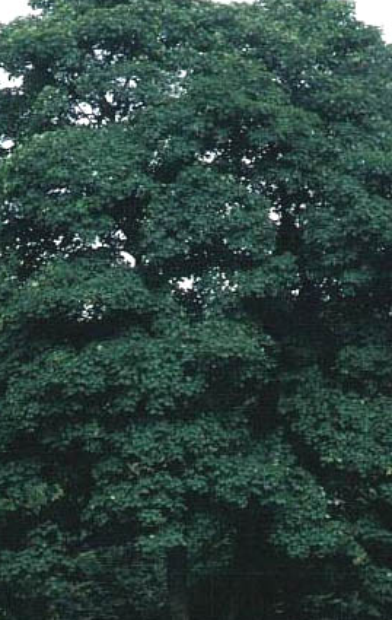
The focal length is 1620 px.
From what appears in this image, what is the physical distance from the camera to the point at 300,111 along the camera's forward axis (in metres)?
29.8

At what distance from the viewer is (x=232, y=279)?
92.9 ft

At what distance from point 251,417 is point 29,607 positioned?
30.3 feet

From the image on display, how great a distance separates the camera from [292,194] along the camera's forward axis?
1186 inches

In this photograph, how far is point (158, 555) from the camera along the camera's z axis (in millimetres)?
27250

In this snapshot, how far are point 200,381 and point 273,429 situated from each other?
2.57m

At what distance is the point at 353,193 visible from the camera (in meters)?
28.5

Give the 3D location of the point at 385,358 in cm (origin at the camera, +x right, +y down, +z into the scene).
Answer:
(340, 86, 2895)

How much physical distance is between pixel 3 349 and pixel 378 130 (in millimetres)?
8129

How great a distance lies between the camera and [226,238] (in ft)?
92.9

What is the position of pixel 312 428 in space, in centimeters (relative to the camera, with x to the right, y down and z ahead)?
(204, 207, 2825)

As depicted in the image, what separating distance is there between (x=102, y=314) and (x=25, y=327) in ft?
5.58

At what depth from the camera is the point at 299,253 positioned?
29.9 meters

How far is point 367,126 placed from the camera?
1210 inches

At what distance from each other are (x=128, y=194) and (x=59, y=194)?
4.22 ft

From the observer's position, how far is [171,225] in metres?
28.2

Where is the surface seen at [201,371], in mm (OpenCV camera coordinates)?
(99, 1044, 27592)

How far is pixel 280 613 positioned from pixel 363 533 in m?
4.86
